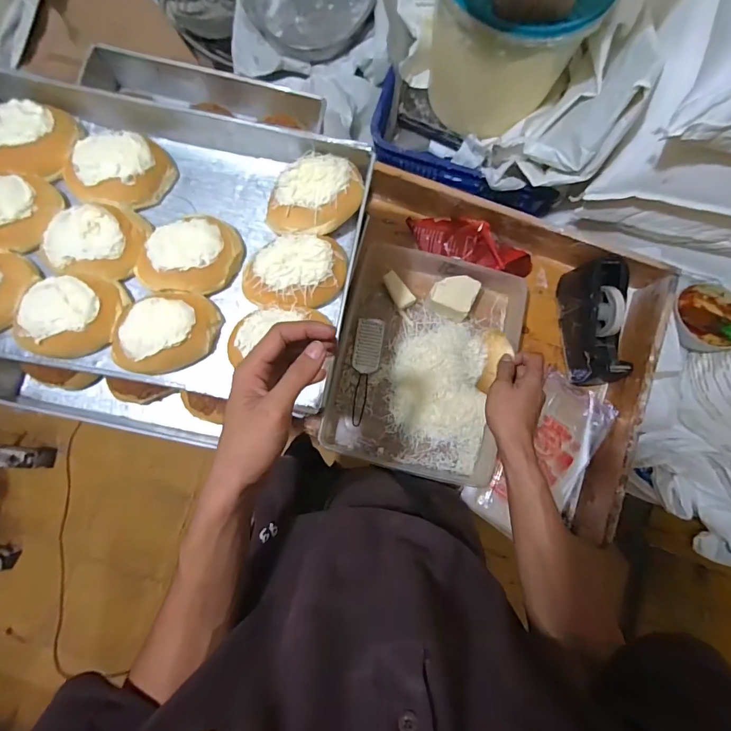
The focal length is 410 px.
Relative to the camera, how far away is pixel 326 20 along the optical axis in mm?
1095

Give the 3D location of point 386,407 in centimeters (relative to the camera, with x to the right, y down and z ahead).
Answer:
(3.7, 7.3, 72.8)

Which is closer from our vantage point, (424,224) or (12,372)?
(12,372)

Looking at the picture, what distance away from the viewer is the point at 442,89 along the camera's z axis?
0.83 meters

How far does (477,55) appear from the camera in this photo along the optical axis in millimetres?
695

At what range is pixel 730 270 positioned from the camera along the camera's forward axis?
849 mm

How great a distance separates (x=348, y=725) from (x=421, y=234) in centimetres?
66.7

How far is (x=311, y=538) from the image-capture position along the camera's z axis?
0.40 m

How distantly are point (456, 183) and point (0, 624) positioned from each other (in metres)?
1.99

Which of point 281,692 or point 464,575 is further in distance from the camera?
point 464,575

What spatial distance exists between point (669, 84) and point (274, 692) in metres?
0.89

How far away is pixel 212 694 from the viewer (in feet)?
0.85

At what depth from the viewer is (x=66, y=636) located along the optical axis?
141.9 cm

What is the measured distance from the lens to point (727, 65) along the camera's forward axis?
1.686 feet

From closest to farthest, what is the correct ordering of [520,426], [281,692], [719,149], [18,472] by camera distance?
1. [281,692]
2. [520,426]
3. [719,149]
4. [18,472]

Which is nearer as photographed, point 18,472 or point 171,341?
point 171,341

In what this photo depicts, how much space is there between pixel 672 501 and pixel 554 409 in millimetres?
539

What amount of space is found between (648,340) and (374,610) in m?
0.63

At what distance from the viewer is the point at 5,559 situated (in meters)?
1.39

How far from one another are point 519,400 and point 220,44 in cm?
115.9

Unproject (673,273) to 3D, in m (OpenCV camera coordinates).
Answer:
(0.497, -0.149, 0.665)

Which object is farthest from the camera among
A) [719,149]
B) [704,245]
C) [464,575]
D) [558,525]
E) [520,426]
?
[704,245]

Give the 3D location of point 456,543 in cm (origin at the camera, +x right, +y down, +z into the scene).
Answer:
(9.5, 18.7, 43.4)
